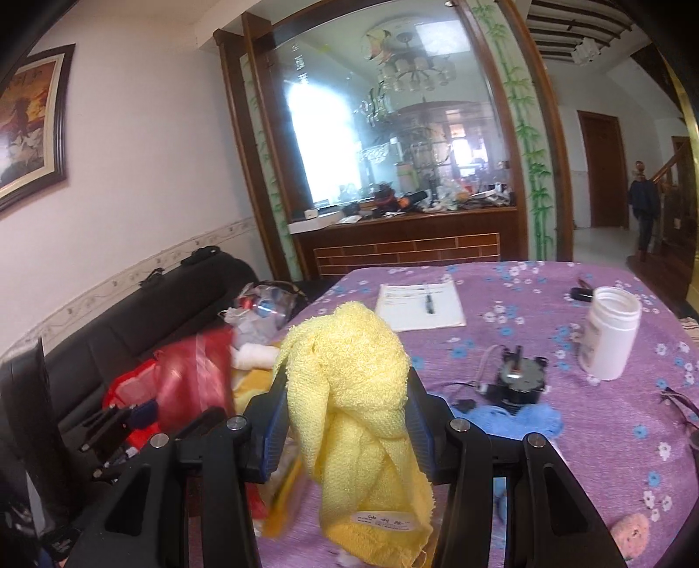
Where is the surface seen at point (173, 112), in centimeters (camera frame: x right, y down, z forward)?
(-108.1, -119.3, 110.3)

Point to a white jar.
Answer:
(610, 332)

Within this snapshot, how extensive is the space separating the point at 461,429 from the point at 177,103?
6.615ft

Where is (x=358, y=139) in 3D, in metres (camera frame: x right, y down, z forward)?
(0.070, -0.884, 1.271)

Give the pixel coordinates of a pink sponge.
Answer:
[629, 531]

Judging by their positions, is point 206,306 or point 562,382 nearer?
point 562,382

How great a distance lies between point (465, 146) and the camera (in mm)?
1048

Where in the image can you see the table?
(568,459)

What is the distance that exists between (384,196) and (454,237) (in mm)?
411

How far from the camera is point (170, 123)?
3.649 feet

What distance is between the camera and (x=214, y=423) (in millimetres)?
151

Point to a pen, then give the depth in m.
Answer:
(430,305), 0.524 m

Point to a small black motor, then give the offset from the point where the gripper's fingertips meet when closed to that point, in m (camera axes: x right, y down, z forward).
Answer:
(520,376), offset (0.190, 0.045, 0.109)

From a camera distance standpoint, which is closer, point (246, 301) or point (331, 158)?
point (246, 301)

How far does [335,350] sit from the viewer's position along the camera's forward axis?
0.350 ft

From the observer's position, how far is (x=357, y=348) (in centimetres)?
10.7

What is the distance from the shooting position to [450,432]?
7.1 centimetres

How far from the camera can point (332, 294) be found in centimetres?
68.5

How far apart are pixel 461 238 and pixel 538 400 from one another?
39.69 inches

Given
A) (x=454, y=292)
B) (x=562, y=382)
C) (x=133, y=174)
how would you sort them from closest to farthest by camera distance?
(x=562, y=382) → (x=454, y=292) → (x=133, y=174)

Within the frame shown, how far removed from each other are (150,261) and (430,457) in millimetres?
1549

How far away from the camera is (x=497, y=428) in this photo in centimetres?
18.8

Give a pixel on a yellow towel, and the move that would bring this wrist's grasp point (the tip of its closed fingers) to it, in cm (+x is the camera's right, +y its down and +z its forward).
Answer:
(354,393), offset (0.3, 0.1, -2.6)
